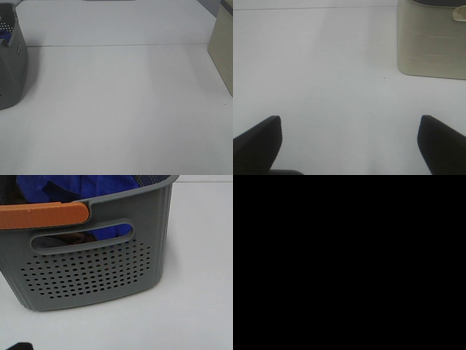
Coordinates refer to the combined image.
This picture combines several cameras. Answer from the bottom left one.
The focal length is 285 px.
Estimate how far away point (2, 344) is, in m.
0.406
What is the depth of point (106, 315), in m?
0.438
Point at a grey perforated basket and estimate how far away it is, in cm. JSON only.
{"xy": [88, 271], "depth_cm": 38.6}
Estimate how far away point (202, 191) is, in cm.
67.2
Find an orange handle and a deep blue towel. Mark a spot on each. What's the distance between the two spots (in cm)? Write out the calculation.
Orange handle: at (23, 216), depth: about 29.1 cm
Deep blue towel: at (81, 178), depth: about 54.6 cm
Gap in the image plane: about 13.3 cm
Depth gap = 54.6 - 29.1 = 25.5 cm
Distance = sqrt(gap in the image plane^2 + depth gap^2) = sqrt(13.3^2 + 25.5^2) = 28.8 cm
